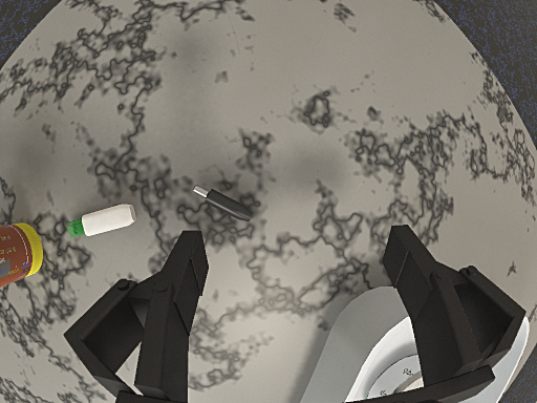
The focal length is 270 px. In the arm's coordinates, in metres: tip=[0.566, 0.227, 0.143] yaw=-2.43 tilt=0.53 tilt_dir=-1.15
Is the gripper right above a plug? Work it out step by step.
Plug: pixel (224, 204)
Spot straight below the gripper: (271, 229)
Error right in the picture ≈ -0.031 m
Error up in the picture ≈ 0.019 m
Picture right, in the arm's axes = (cos(yaw), sin(yaw)) = (cos(-2.43), sin(-2.43)) = (-0.757, -0.653)
Picture up, in the arm's axes = (-sin(yaw), cos(yaw)) = (0.653, -0.757)
Move = error right · picture right + error up · picture up = -0.031 · (-0.757, -0.653) + 0.019 · (0.653, -0.757) = (0.036, 0.006) m
New position = tip + move = (0.566, 0.227) + (0.036, 0.006) = (0.602, 0.233) m
Length of the move = √(0.036² + 0.006²) = 0.036 m
Lined up (within 0.02 m)? 0.036 ≥ 0.02, so no
